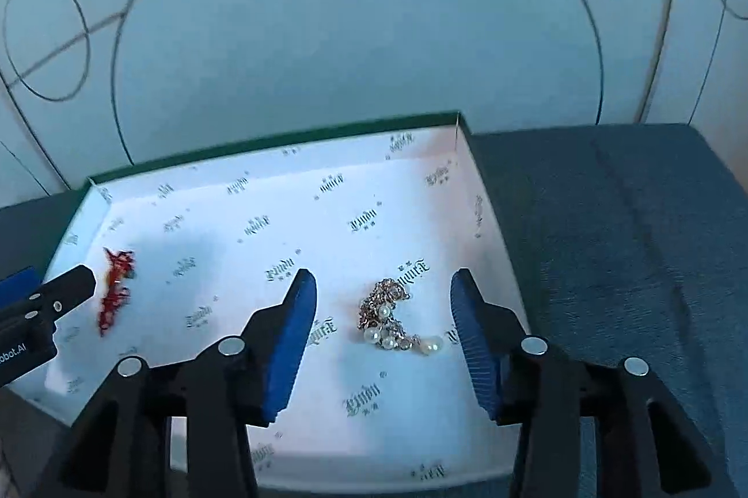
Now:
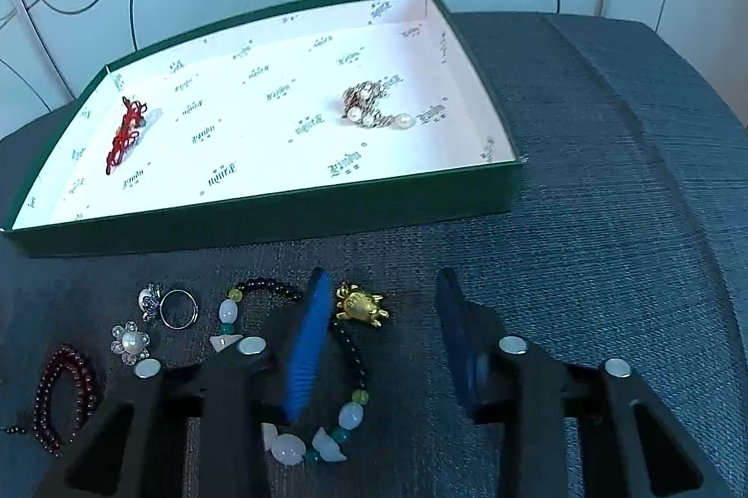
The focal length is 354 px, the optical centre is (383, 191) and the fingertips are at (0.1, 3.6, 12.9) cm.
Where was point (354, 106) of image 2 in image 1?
[372, 326]
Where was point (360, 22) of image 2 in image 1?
[376, 156]
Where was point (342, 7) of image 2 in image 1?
[353, 140]
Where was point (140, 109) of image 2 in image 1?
[127, 259]
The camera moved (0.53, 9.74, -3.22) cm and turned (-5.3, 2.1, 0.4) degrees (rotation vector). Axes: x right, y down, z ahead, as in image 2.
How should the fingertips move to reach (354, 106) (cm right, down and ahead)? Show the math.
In image 1: (372, 326)
Lens distortion: small
Without the rotation = (372, 326) rotated by (5.3, -2.1, -0.4) degrees = (360, 290)
Parallax in y = 290 − 106 = 184 px
Pixels from centre = 290 − 191 = 99 px
Depth = (focal length × move down − pixels from centre × move ahead) ÷ parallax = (354 × 9.74 − 99 × (-3.22)) ÷ 184 = (3447.96 − (-318.78)) ÷ 184 = 3766.74 ÷ 184 = 20.5 cm
Right of the camera ≈ -1.7 cm
Down from the camera ≈ -5.1 cm
Offset = (right, down, depth) − fingertips = (-1.7, -5.1, 20.5) − (0.1, 3.6, 12.9) = (-1.8, -8.7, 7.6) cm
Would the fingertips close on that exact spot? no
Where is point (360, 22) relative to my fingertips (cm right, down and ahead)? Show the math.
In image 1: (376, 156)
Lens distortion: too large to triangulate
Estimated depth ≈ 27.9 cm
Right of the camera ≈ -2.0 cm
Down from the camera ≈ -14.6 cm
Offset = (right, down, depth) − fingertips = (-2.0, -14.6, 27.9) − (0.1, 3.6, 12.9) = (-2.1, -18.2, 15.0) cm
Would the fingertips close on that exact spot? no
